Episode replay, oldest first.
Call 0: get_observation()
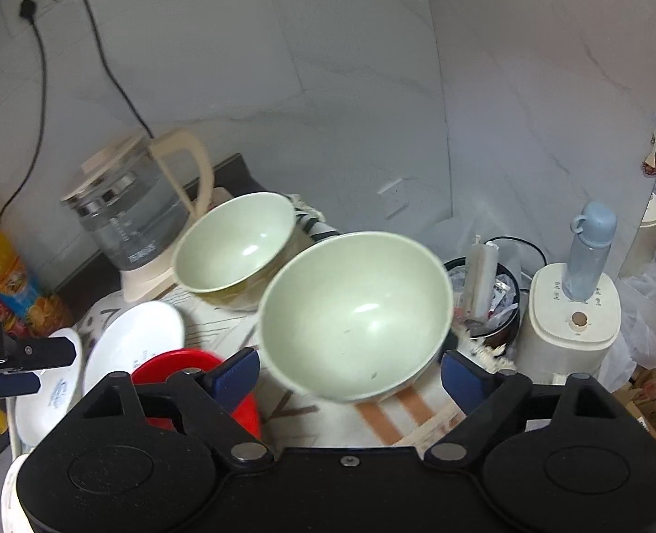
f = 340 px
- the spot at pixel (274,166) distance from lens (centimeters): 64.9
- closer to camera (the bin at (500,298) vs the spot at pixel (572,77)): spot at pixel (572,77)
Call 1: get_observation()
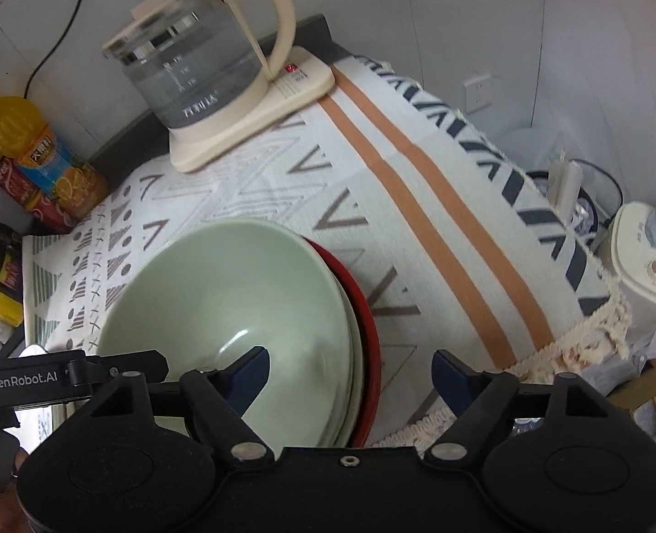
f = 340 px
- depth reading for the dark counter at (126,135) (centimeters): 44.6
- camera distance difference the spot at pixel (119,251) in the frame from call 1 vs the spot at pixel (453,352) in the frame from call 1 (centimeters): 16.0
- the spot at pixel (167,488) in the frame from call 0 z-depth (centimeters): 4.2
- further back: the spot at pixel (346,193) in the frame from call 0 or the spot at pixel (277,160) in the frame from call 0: spot at pixel (346,193) in the frame from call 0
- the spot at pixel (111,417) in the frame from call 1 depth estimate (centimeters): 6.0
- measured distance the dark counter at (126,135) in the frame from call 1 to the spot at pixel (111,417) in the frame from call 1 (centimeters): 53.2
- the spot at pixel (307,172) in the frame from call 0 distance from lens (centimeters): 69.8
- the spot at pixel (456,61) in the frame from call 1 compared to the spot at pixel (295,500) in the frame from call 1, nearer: spot at pixel (295,500) in the frame from call 1
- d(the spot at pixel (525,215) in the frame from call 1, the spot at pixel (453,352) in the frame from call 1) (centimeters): 12.0
